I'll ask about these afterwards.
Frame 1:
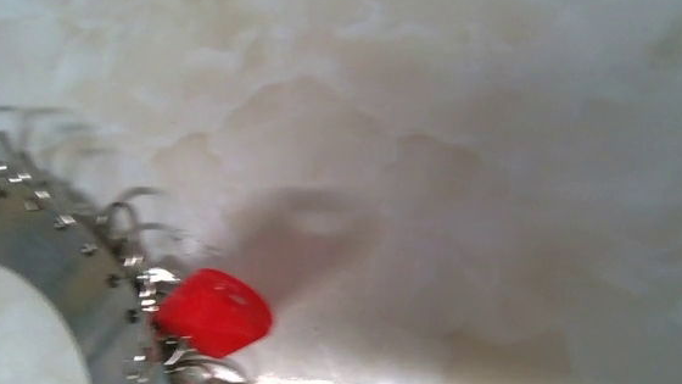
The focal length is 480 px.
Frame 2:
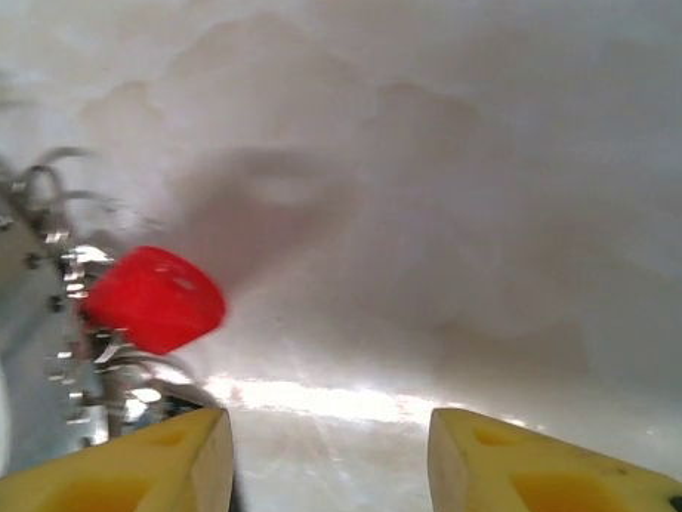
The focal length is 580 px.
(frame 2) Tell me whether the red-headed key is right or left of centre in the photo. Left.
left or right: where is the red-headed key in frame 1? Left.
